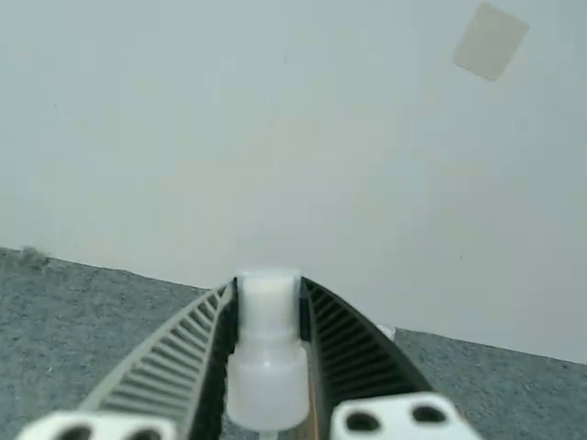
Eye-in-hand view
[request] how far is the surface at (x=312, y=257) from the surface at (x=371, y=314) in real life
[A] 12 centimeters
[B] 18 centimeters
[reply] A
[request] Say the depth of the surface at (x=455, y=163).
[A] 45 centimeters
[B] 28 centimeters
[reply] A
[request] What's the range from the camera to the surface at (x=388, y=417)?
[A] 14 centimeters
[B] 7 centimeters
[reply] B
